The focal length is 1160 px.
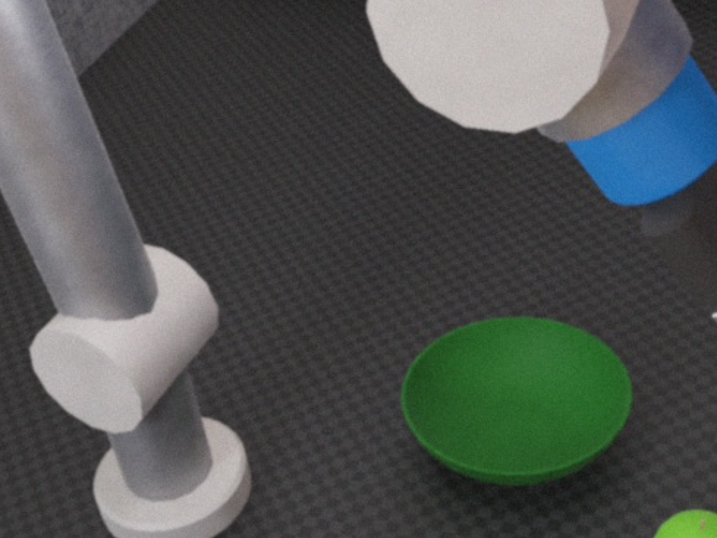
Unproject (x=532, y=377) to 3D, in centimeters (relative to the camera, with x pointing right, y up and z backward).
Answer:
(16.2, -10.1, -108.1)

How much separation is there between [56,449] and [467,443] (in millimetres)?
391

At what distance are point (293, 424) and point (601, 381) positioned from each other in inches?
11.20

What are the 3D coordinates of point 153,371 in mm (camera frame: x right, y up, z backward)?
(-155, -78, -872)

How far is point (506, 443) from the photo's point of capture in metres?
1.029

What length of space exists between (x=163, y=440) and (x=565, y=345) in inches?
14.94

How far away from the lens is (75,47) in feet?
5.603

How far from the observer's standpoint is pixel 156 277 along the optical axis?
2.955ft

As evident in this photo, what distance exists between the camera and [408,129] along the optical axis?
1.484 metres

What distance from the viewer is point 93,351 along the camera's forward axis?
2.789 ft

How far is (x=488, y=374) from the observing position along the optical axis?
42.79 inches

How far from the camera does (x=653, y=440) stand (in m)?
1.018

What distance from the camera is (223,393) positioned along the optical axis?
3.711 feet

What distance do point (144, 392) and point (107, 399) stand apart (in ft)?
0.121
